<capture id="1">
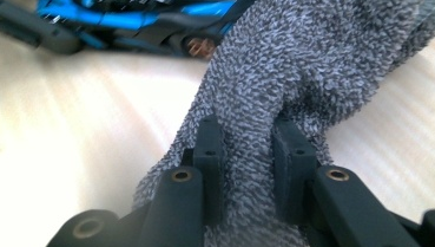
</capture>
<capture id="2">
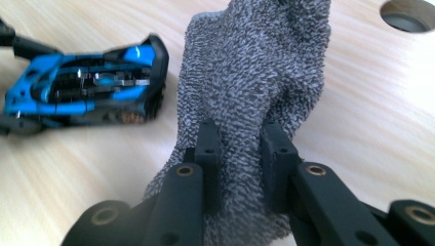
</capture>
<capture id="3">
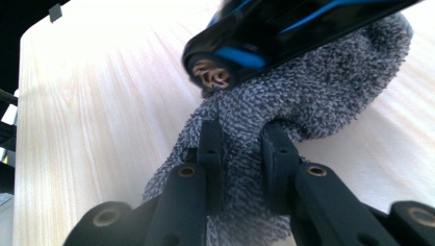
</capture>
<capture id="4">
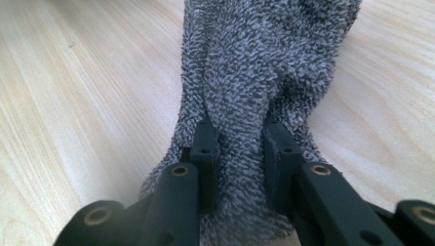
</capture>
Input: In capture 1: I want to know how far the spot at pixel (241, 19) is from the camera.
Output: 0.102m
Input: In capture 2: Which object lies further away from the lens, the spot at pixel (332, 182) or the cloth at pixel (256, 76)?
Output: The cloth at pixel (256, 76)
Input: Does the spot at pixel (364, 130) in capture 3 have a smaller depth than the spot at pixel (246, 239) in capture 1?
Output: No
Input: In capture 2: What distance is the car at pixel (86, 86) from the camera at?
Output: 0.168m
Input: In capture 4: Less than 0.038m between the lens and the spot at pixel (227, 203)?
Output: No
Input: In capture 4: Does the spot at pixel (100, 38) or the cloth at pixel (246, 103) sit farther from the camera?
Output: The spot at pixel (100, 38)
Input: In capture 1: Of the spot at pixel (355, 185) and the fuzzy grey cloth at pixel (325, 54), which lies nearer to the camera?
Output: The spot at pixel (355, 185)
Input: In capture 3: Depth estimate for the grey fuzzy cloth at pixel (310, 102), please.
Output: 0.096m
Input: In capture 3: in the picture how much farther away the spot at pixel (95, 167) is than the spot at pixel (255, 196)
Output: 0.110m
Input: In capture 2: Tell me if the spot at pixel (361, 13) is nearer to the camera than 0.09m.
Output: No
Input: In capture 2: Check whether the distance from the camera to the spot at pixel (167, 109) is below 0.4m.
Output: Yes
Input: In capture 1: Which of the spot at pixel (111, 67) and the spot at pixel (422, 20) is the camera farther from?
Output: The spot at pixel (111, 67)
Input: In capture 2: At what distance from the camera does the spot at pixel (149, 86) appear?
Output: 0.163m
